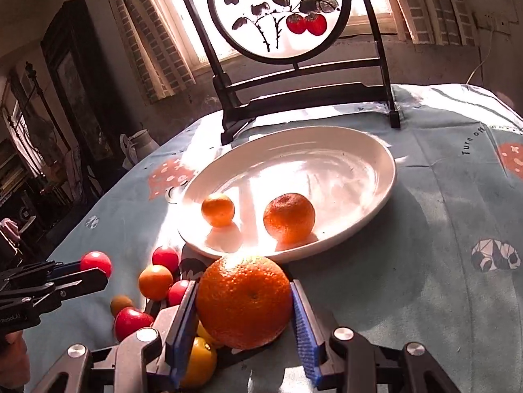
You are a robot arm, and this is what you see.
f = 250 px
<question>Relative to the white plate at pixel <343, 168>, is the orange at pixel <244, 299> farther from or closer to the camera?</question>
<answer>Closer.</answer>
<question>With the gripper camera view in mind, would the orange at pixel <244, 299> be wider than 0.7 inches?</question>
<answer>Yes.</answer>
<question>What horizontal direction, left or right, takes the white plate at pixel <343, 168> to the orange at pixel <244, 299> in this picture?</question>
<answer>Left.</answer>
